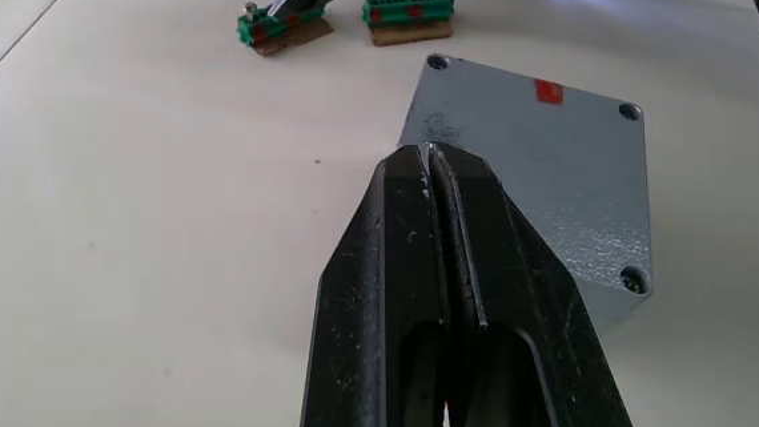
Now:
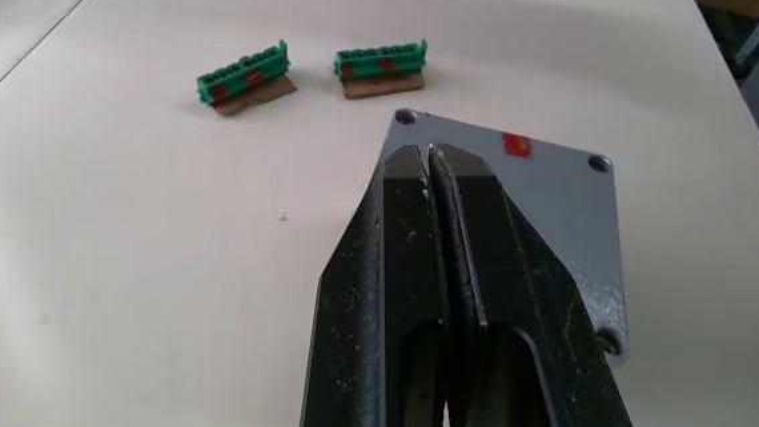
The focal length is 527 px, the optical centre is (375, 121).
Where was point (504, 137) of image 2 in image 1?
[536, 84]
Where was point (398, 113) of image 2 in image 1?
[430, 58]
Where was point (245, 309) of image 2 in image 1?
[283, 243]
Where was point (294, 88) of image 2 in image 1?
[331, 29]
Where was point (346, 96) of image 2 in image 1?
[375, 42]
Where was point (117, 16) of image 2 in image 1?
out of view
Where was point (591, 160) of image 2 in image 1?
[622, 108]
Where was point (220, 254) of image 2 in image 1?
[257, 192]
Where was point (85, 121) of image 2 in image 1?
[121, 62]
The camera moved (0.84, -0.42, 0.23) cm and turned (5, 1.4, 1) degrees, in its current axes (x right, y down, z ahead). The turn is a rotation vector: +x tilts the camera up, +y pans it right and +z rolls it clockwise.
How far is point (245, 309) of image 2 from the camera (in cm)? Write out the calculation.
In image 1: (283, 243)
Lens distortion: small
With the camera's turn undone = (283, 243) rotated by (-5, -1.4, -1) degrees = (270, 295)
Shift in x = 270 - 245 = 25 px
Pixels from centre = 270 - 375 = -105 px
Depth = (focal length * move right - pixels from centre * move ahead) / shift = (527 * 0.84 - (-105) * 0.23) / 25 = (442.68 - (-24.15)) / 25 = 466.83 / 25 = 18.7 cm
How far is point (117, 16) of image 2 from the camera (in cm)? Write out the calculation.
In image 1: out of view, so can't triangulate
Estimated depth ~ 29.4 cm
